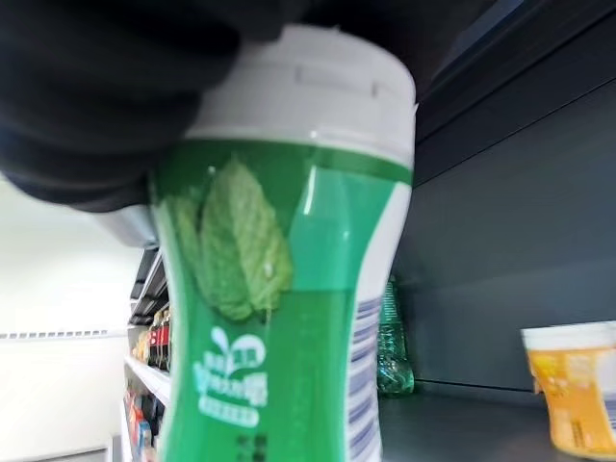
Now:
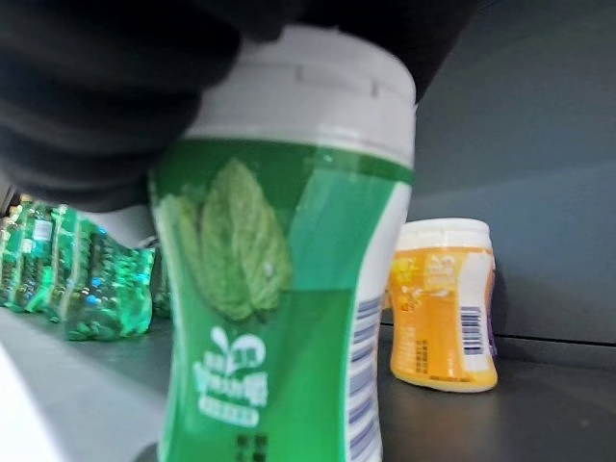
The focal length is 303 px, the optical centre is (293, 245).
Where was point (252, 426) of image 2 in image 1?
moved
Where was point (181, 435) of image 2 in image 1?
on the gripper
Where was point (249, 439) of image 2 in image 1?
moved
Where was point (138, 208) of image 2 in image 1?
on the gripper
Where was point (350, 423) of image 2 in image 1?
on the gripper
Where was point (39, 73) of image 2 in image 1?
on the gripper
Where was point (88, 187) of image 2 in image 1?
on the gripper
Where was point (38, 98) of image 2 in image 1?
on the gripper
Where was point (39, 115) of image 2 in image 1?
on the gripper
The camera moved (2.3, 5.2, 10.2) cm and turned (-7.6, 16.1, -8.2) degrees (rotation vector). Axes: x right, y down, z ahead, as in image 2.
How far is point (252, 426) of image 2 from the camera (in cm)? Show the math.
Same point in image 1: it moved, so can't triangulate
Depth ≈ 5.7 cm
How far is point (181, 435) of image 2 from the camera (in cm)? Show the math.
Same point in image 1: it moves with the camera, so can't triangulate
Depth ≈ 6.2 cm
